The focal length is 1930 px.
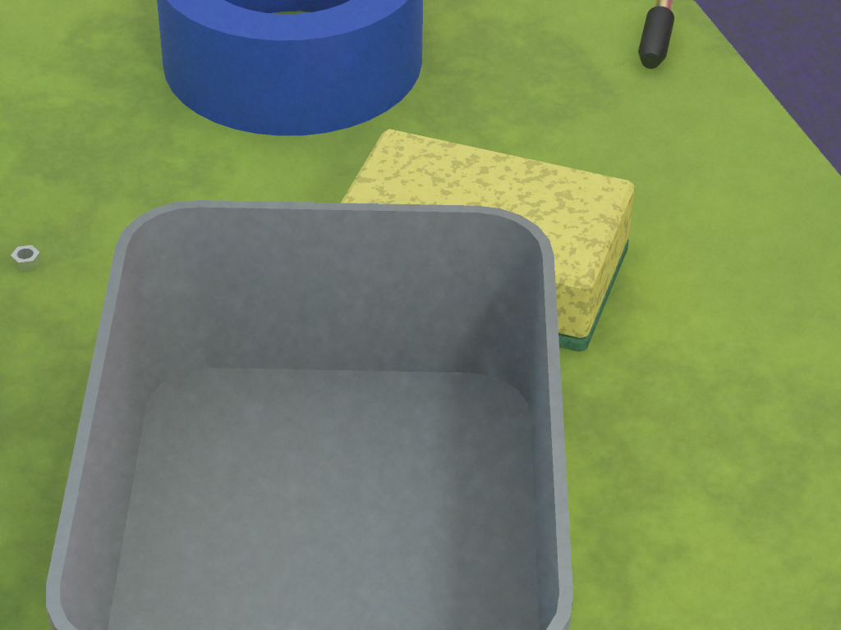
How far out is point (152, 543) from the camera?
25.21 inches

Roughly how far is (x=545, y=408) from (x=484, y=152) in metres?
0.17

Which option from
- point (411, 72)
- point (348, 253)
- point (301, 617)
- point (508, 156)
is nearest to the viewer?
point (301, 617)

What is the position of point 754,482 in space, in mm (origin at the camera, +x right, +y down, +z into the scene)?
(116, 58, 669)

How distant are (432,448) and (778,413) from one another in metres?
0.13

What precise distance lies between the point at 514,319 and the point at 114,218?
18.6cm

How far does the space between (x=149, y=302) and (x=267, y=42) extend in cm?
15.9

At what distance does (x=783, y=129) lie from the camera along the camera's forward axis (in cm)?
82.1

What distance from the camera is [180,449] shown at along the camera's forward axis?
0.67 metres

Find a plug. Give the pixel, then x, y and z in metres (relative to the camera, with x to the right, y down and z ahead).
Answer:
(656, 34), at (0.104, -0.124, 0.851)

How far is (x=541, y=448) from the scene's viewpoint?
0.62 metres

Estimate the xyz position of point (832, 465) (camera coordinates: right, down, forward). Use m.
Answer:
(0.144, 0.053, 0.675)

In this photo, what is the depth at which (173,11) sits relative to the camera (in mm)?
799

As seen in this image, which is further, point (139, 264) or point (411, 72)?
point (411, 72)

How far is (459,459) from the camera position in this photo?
2.200ft

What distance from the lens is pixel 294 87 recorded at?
2.614ft

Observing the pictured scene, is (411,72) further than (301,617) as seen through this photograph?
Yes

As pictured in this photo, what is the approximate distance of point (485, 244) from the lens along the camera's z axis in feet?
2.17
